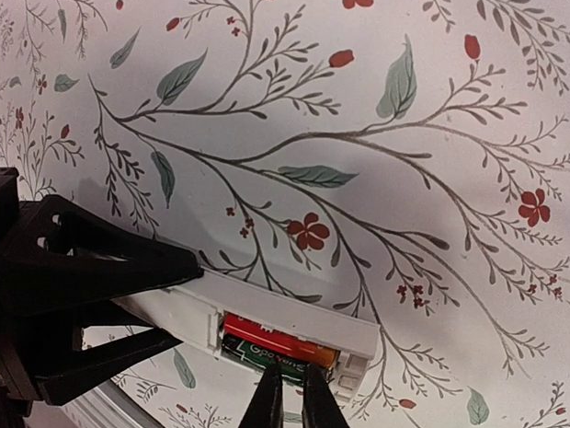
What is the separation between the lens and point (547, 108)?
0.082 meters

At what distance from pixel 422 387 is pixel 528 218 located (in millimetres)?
83

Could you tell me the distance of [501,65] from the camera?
85 millimetres

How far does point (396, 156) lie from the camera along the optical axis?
0.105 meters

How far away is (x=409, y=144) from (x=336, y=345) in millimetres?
74

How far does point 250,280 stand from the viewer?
0.434 ft

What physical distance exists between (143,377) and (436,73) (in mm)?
230

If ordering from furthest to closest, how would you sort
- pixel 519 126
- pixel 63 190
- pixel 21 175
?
1. pixel 21 175
2. pixel 63 190
3. pixel 519 126

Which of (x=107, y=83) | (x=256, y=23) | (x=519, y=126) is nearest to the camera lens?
(x=519, y=126)

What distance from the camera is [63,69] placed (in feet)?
0.507

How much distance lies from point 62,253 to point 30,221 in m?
0.025

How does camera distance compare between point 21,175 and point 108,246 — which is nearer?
point 108,246

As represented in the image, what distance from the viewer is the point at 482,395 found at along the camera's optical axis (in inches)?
4.18

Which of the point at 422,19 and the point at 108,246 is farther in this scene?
the point at 108,246

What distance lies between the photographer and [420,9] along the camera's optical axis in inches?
3.58

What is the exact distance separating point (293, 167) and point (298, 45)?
48mm

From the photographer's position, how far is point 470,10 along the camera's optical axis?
0.278 feet

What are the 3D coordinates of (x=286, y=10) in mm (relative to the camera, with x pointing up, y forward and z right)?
(81, 107, 0)

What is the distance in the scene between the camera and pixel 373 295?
0.116 metres

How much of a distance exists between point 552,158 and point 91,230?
188 mm

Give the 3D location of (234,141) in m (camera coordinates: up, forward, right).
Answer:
(0.029, 0.124, -0.020)

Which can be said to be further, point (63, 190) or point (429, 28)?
point (63, 190)

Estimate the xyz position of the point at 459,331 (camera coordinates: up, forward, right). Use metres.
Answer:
(-0.047, 0.106, 0.070)
